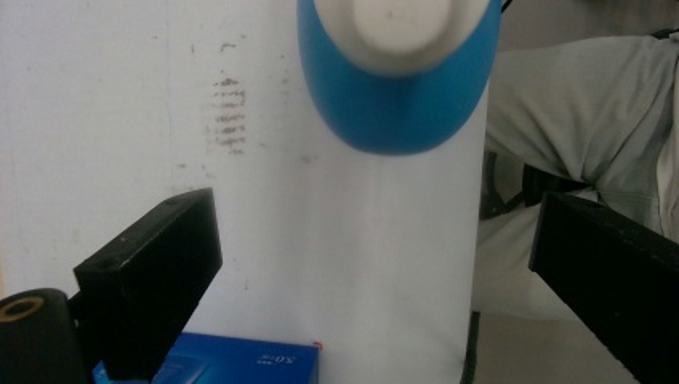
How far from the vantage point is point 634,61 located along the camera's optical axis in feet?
1.293

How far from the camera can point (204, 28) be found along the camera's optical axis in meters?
0.326

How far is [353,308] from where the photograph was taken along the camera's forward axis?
0.342 m

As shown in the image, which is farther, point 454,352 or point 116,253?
point 454,352

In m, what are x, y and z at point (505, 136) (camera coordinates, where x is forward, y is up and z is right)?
(0.455, 0.073, 0.217)

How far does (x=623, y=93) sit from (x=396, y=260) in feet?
1.075

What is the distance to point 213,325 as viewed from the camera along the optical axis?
360 millimetres

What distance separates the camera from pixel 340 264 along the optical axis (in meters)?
0.338

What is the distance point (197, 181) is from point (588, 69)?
0.460 metres

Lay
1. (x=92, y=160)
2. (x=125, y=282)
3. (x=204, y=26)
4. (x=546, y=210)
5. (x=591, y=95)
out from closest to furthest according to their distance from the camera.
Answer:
(x=125, y=282) → (x=546, y=210) → (x=204, y=26) → (x=92, y=160) → (x=591, y=95)

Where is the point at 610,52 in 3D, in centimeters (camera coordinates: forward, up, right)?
(40.9, 16.7, 32.2)

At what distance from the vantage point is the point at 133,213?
35.5 centimetres

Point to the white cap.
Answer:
(396, 28)

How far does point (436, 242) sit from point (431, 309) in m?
0.067

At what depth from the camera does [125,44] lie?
1.098ft

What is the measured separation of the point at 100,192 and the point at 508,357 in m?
1.020

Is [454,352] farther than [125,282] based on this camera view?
Yes

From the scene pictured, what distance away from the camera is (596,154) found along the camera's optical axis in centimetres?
43.2
